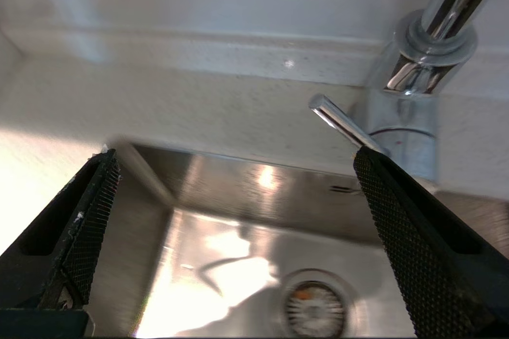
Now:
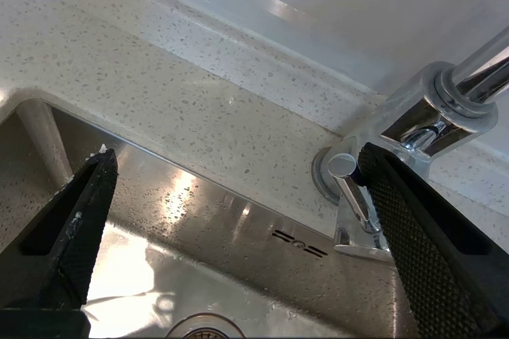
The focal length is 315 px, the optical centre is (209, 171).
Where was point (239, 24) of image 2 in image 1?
[245, 32]
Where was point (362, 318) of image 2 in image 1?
hidden
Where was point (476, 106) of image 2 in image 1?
[449, 43]
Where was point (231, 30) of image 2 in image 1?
[240, 38]
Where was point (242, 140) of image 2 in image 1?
[278, 123]
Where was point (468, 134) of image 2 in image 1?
[450, 67]
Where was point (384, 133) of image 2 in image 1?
[385, 87]
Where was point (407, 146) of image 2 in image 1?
[407, 93]
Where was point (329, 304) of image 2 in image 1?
hidden
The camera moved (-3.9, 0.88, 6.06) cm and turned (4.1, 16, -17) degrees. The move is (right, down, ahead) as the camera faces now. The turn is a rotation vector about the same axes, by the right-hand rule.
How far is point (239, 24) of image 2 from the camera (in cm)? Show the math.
Match in image 1: (245, 32)
Lens distortion: small
Without the rotation = (245, 32) rotated by (-4.1, -16, 17) degrees = (193, 62)
Parallax in x = 193 - 239 = -46 px
Pixels from centre = 193 - 209 = -16 px
Depth = (focal length × move right - pixels from centre × move ahead) / parallax = (315 × (-3.9) - (-16) × 6.06) / (-46) = (-1228.5 - (-96.96)) / (-46) = -1131.54 / (-46) = 24.6 cm
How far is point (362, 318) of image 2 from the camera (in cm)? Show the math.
Match in image 1: hidden, so can't triangulate
Depth ≈ 37.0 cm
